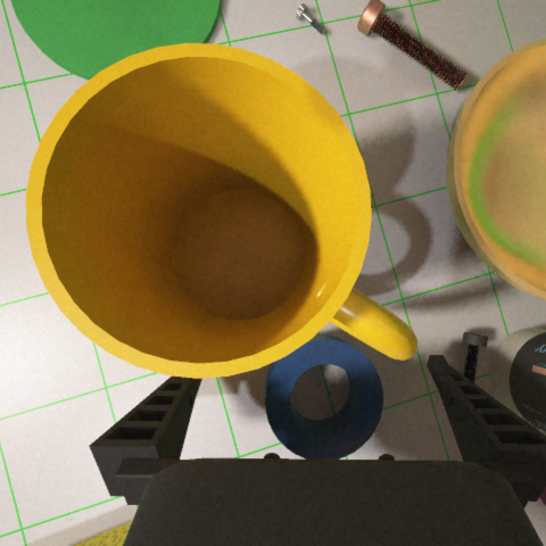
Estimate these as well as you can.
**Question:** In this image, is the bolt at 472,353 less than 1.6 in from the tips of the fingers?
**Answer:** no

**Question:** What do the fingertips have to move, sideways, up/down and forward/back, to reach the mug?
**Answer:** 2.2 in left, 2.4 in up and 1.4 in forward

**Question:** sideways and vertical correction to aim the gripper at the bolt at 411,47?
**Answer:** 1.9 in right and 5.3 in up

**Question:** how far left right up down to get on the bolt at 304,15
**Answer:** 0.3 in left and 5.9 in up

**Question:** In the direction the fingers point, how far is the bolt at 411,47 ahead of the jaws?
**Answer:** 3.4 in

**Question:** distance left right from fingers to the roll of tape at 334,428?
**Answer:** 0.3 in right

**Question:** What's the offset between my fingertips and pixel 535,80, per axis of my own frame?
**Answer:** 4.3 in right, 4.7 in up and 2.9 in forward

